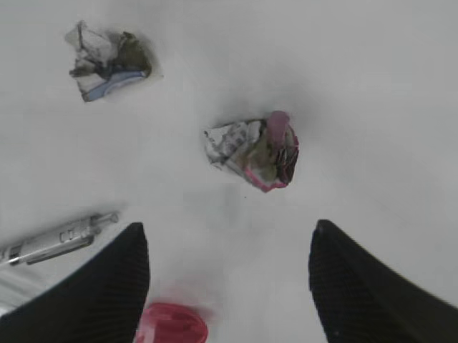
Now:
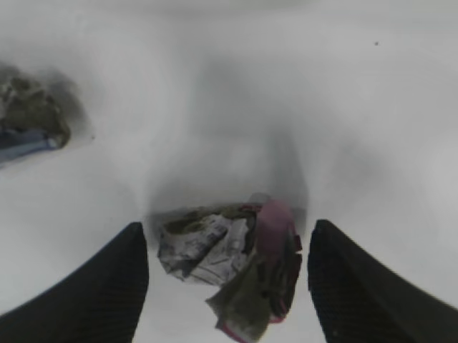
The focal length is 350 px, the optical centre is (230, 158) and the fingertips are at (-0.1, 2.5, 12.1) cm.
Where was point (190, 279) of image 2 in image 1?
[225, 167]
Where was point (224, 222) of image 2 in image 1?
[245, 127]
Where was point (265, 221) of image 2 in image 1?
[271, 122]
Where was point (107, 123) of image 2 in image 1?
[171, 65]
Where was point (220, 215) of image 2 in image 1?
[243, 122]
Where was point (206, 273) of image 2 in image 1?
[235, 166]
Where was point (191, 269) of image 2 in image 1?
[225, 161]
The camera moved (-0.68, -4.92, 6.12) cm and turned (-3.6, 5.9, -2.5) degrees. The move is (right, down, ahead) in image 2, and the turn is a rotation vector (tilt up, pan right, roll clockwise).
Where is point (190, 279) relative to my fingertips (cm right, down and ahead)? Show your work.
Same point in image 1: (225, 167)
Lens distortion: small
Corrected for the turn = (225, 167) rotated by (3.6, -5.9, 2.5) degrees = (189, 144)
Disparity in y = 144 − 279 = -135 px
Pixels from centre = 144 − 158 = -14 px
Depth = (focal length × move down − pixels from centre × move ahead) ÷ disparity = (350 × (-4.92) − (-14) × 6.12) ÷ (-135) = (-1722 − (-85.68)) ÷ (-135) = -1636.32 ÷ (-135) = 12.1 cm
Right of the camera = (x − centre x) × depth ÷ focal length = (190 − 230) × 12.1 ÷ 350 = -1.4 cm
Down from the camera = (y − centre y) × depth ÷ focal length = (279 − 158) × 12.1 ÷ 350 = 4.2 cm
From the fingertips = (right, down, depth) − fingertips = (-1.4, 4.2, 12.1) − (-0.1, 2.5, 12.1) = (-1.3, 1.7, 0.0) cm
Would the fingertips close on that exact spot? maybe
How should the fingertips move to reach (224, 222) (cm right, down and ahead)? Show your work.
Same point in image 1: (245, 127)
Lens distortion: small
Corrected for the turn = (245, 127) rotated by (3.6, -5.9, 2.5) degrees = (211, 105)
Disparity in y = 105 − 222 = -117 px
Pixels from centre = 105 − 158 = -53 px
Depth = (focal length × move down − pixels from centre × move ahead) ÷ disparity = (350 × (-4.92) − (-53) × 6.12) ÷ (-117) = (-1722 − (-324.36)) ÷ (-117) = -1397.64 ÷ (-117) = 11.9 cm
Right of the camera = (x − centre x) × depth ÷ focal length = (224 − 230) × 11.9 ÷ 350 = -0.2 cm
Down from the camera = (y − centre y) × depth ÷ focal length = (222 − 158) × 11.9 ÷ 350 = 2.2 cm
From the fingertips = (right, down, depth) − fingertips = (-0.2, 2.2, 11.9) − (-0.1, 2.5, 12.1) = (-0.1, -0.3, -0.2) cm
Would the fingertips close on that exact spot? yes
